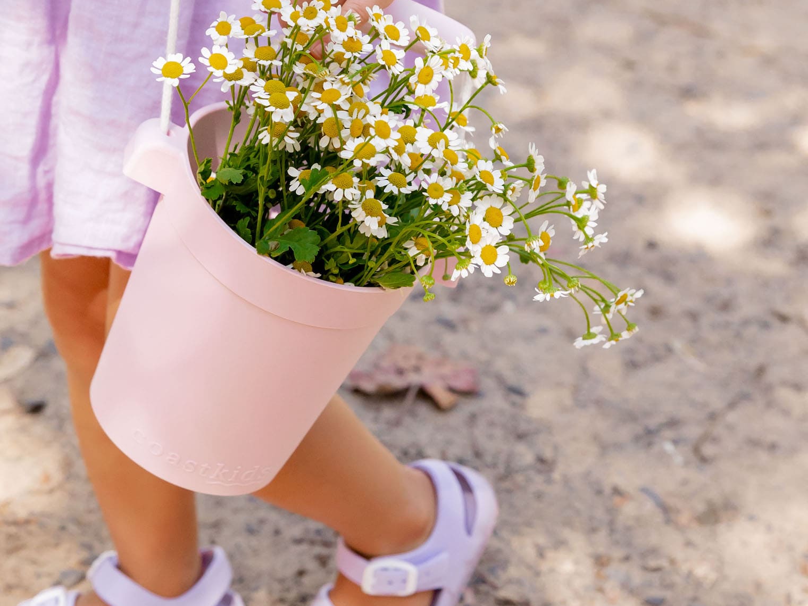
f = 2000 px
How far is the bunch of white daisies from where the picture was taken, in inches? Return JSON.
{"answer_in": 29.1}
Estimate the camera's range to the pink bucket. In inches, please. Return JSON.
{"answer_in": 30.2}
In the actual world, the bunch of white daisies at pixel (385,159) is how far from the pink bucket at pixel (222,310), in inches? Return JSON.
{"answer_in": 3.5}
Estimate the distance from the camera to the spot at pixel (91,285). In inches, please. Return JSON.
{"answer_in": 37.2}
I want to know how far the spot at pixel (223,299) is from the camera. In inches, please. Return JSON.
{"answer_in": 30.0}
